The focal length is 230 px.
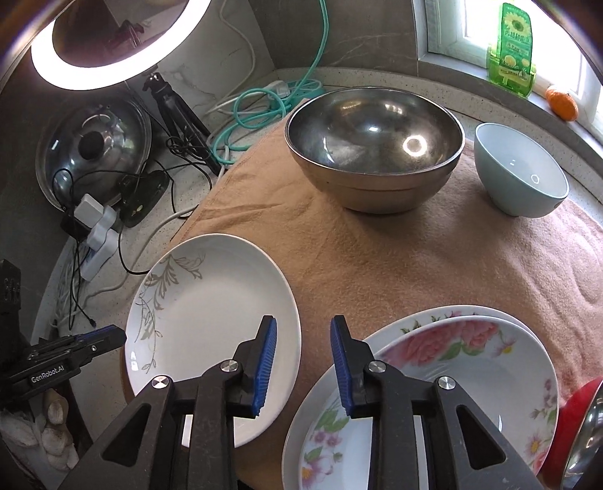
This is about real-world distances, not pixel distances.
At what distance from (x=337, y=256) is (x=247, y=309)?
8.4cm

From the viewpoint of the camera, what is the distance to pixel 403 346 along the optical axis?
0.365 ft

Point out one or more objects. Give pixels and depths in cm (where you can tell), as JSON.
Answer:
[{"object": "tan towel", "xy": [414, 264], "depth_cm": 16.5}, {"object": "orange", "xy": [561, 101]}, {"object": "green bottle", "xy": [514, 52]}, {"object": "pale blue bowl", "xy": [522, 173]}, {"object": "steel bowl", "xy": [373, 143], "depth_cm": 18.5}, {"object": "pot lid", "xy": [90, 150]}]

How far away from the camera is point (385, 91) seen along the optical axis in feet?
0.576

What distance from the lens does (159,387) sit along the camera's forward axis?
0.202 ft

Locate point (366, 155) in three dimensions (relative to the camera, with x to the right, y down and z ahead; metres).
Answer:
(0.055, -0.091, 0.181)

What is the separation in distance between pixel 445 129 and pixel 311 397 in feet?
0.736

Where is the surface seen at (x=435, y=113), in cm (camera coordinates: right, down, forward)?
(11.9, -13.3, 15.2)

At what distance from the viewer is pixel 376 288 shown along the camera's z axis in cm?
16.7

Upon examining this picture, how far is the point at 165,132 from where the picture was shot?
1.375 ft

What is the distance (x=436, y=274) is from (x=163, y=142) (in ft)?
1.948

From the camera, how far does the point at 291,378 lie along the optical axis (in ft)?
0.417

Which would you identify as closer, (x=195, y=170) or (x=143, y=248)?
(x=143, y=248)

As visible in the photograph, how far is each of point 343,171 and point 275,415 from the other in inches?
5.97

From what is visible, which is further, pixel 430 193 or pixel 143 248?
pixel 143 248

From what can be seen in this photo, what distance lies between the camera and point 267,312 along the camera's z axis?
16.9 cm

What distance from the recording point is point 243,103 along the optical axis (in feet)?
1.391

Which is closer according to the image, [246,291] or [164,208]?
[246,291]
